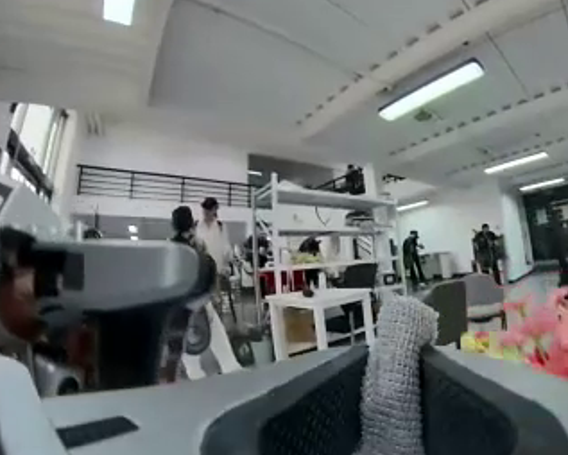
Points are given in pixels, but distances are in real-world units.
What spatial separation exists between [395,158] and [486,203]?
6.248 ft

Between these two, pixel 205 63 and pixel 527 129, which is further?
pixel 527 129

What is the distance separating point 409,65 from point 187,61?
2158 mm

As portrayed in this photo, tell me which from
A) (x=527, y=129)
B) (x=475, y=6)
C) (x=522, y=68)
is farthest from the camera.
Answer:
(x=527, y=129)

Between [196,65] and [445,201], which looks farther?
[445,201]

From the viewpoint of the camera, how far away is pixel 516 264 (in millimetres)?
3788

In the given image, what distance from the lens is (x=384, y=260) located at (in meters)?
3.88

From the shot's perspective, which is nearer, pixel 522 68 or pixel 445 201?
pixel 522 68

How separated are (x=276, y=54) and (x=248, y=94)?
2.492ft

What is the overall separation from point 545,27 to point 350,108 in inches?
88.47

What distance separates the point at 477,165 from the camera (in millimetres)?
3912

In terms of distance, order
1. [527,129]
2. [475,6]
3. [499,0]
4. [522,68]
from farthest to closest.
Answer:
[527,129] → [522,68] → [475,6] → [499,0]

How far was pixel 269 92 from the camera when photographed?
10.002 ft

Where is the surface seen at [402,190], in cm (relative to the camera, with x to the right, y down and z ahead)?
(218.6, -70.3, 472.9)

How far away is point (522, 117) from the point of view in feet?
8.40

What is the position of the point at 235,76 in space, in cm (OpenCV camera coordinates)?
(-59.5, -156.3, 277.4)

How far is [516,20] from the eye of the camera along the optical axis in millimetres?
1348

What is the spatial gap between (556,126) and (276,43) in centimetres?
454.7

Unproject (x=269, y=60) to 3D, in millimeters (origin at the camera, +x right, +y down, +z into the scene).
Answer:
(-237, -1621, 2503)

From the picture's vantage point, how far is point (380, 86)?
96.39 inches

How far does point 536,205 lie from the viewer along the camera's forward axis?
3712 mm

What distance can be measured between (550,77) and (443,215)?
2.95 metres

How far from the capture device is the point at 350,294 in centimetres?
217.5
